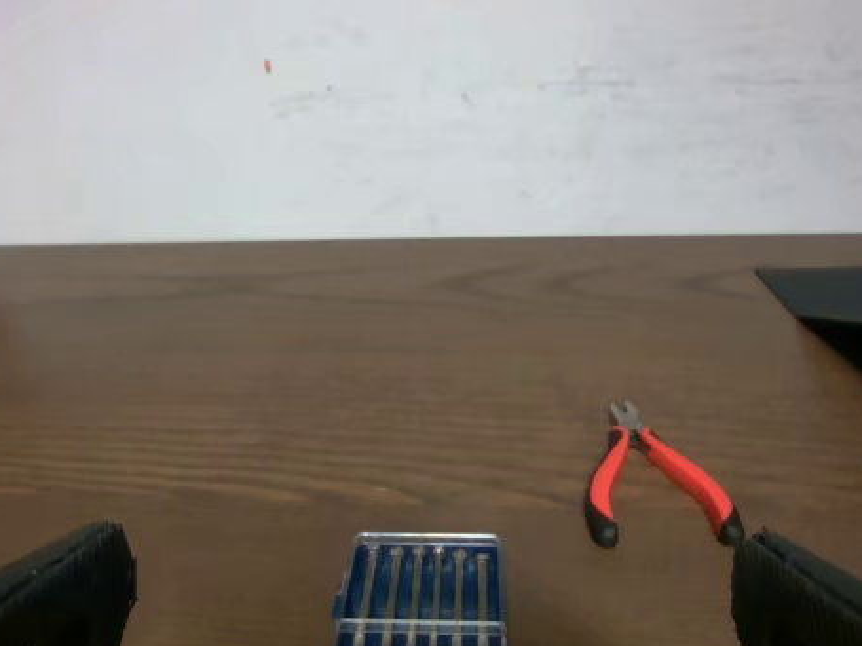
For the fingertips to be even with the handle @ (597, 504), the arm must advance 16.6 cm.
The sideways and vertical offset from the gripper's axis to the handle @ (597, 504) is 7.9 cm right and 13.2 cm down.
